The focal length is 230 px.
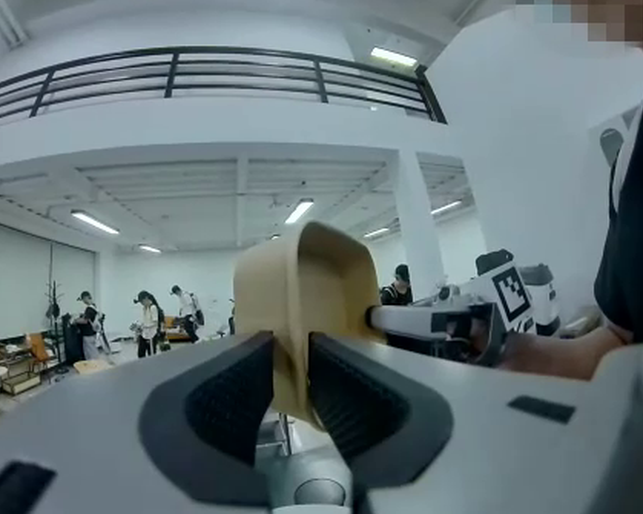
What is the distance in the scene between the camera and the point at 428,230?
2.061m

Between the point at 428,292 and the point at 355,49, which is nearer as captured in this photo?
the point at 428,292

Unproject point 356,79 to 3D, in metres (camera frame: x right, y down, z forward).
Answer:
(0.487, -2.114, 2.325)

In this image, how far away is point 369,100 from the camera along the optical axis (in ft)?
7.390

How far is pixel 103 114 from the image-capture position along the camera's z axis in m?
1.161

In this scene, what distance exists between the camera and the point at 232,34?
188.2cm

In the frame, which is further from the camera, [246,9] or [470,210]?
[470,210]

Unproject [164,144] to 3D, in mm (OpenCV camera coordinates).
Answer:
(-1145, -811, 1349)

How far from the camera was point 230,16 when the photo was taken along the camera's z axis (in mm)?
1902

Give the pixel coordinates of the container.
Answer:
(313, 272)

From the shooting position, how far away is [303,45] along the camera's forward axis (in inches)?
86.68

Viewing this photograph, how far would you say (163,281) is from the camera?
186.88 inches

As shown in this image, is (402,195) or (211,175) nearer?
(402,195)

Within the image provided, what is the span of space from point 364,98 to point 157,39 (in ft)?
8.388

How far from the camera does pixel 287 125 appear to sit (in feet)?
5.520

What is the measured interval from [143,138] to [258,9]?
8.676 ft

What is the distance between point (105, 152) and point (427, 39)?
510.0 centimetres

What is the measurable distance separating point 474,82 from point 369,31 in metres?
3.021
